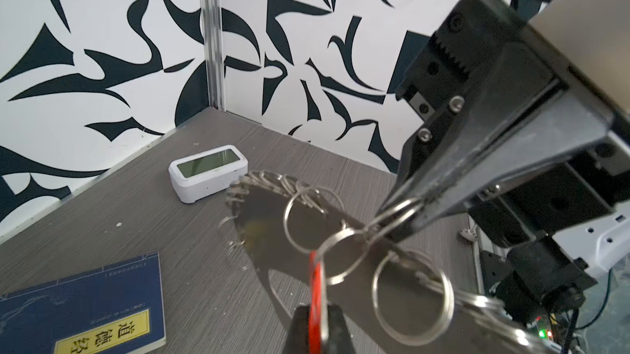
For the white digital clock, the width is 82mm.
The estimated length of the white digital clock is 139mm.
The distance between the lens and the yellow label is 320mm.
